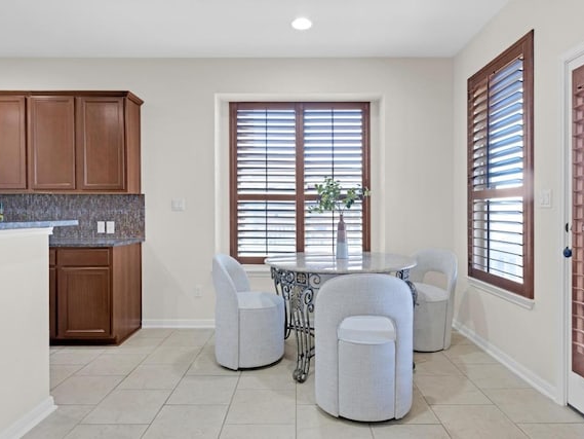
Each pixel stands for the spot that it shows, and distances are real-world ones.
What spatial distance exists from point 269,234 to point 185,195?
3.23ft

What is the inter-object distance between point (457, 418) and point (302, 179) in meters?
2.75

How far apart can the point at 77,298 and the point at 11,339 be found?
149cm

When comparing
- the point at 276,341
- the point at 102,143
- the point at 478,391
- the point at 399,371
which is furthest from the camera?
the point at 102,143

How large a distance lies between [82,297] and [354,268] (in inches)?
97.9

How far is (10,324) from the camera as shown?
6.91 ft

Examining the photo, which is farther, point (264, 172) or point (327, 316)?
point (264, 172)

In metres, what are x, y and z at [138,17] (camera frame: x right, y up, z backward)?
(-1.28, 1.68, -3.27)

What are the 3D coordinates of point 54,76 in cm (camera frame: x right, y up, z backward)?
(-246, 148, -409)

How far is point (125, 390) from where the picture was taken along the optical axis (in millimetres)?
2688

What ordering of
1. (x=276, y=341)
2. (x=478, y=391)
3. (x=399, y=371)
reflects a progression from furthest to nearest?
1. (x=276, y=341)
2. (x=478, y=391)
3. (x=399, y=371)

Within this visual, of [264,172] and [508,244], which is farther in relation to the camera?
[264,172]

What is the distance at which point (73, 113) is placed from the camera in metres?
3.75

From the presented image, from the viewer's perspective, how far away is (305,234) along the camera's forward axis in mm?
4310

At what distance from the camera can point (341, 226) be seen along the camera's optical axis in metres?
3.27

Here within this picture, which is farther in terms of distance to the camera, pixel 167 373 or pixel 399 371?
pixel 167 373

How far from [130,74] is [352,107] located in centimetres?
238

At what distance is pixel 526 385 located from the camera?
264 centimetres

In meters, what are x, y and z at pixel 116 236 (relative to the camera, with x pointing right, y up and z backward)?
(-1.84, -0.18, -4.12)

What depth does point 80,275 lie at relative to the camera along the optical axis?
3522 mm

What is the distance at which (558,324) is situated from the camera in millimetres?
2359

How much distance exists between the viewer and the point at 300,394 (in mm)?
2562

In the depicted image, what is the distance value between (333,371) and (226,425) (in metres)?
0.68
